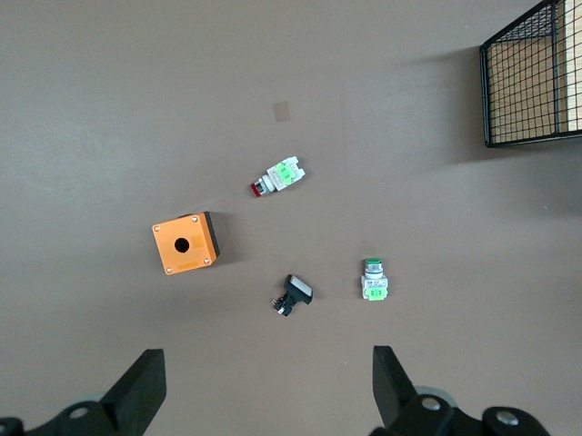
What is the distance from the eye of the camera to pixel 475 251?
22.85 inches

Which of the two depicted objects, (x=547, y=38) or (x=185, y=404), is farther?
(x=185, y=404)

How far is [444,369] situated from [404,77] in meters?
0.493

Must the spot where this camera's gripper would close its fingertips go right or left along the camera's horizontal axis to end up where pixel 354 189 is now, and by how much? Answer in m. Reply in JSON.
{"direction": "right", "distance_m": 0.107}

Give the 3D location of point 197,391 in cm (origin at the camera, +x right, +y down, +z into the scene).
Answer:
(-16.8, 29.7, 61.2)

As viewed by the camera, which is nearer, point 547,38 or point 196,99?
point 547,38

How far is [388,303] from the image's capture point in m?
0.592

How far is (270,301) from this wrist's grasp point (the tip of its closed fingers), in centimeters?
43.3

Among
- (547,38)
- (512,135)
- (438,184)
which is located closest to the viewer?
(547,38)

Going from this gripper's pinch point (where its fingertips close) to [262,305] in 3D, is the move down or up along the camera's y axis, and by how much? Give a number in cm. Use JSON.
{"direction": "down", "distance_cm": 7.8}

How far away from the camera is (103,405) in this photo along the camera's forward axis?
0.366ft

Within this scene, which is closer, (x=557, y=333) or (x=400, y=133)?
(x=400, y=133)

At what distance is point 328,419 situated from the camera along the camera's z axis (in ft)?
2.036

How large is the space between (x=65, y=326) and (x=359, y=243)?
517 millimetres

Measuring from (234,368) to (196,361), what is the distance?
0.213 ft

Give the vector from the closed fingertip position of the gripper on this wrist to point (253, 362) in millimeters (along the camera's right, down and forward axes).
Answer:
(-60, 181, 441)

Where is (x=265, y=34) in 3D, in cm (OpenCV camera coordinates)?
(-4.2, -28.6, 53.4)

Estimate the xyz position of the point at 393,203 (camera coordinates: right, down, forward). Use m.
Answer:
(0.161, -0.029, 0.570)

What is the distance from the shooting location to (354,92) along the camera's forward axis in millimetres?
546

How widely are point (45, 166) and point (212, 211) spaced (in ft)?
0.906

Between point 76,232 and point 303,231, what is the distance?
37.1cm

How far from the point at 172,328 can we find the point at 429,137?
1.730 ft

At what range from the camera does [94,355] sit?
601 mm

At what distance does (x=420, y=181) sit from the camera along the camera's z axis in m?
0.565

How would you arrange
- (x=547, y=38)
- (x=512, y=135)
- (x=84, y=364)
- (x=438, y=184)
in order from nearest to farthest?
(x=547, y=38) < (x=512, y=135) < (x=438, y=184) < (x=84, y=364)

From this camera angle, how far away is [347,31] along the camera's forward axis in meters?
0.535

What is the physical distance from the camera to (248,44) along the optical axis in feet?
1.759
